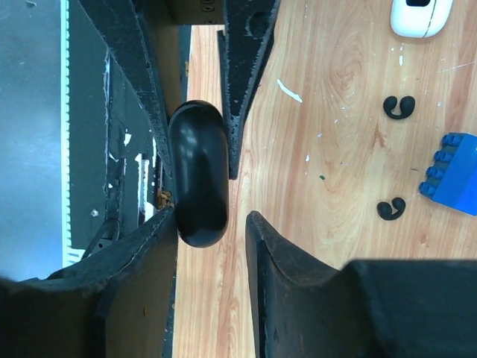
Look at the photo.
To be level with the block, the gripper must still advance 0.11 m.
Compared with the jaws, the block is off to the right.
